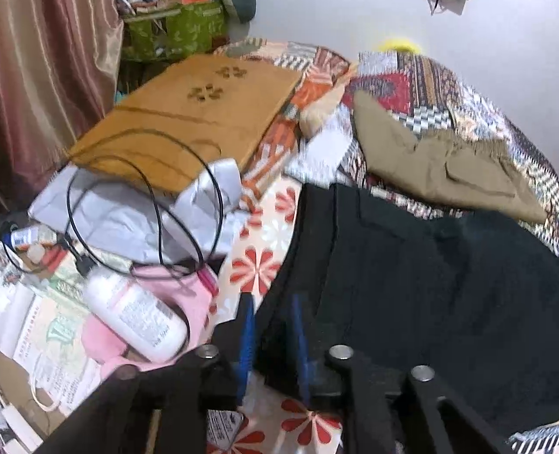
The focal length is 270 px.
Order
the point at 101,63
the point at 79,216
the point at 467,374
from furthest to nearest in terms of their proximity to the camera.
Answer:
the point at 101,63, the point at 79,216, the point at 467,374

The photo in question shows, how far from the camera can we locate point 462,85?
55.9 centimetres

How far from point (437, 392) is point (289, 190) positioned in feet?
0.708

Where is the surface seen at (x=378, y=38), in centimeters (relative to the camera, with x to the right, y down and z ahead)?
(54.3, -103.0, 112.3)

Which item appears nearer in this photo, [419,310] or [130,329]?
[419,310]

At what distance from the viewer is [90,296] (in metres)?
0.239

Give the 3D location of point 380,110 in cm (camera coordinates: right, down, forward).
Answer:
(16.0, -18.6, 37.6)

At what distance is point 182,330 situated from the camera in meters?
0.292

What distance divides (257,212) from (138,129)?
33.8cm

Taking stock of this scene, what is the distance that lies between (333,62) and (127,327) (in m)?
0.944

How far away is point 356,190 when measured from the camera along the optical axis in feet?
0.760

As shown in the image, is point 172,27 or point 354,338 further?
point 172,27

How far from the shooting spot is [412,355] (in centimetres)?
13.0

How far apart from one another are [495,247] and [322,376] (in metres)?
0.249

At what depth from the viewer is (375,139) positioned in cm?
33.3

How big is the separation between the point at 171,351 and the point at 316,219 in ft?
0.739

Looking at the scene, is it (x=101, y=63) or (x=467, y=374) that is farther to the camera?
(x=101, y=63)

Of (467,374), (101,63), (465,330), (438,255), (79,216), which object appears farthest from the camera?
(101,63)

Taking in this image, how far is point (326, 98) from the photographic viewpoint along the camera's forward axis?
0.583 m

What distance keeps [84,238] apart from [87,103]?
3.569 feet

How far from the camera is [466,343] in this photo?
0.433 feet

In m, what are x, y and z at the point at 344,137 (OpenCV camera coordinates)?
(0.084, -0.116, 0.326)

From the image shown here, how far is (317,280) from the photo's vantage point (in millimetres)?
176
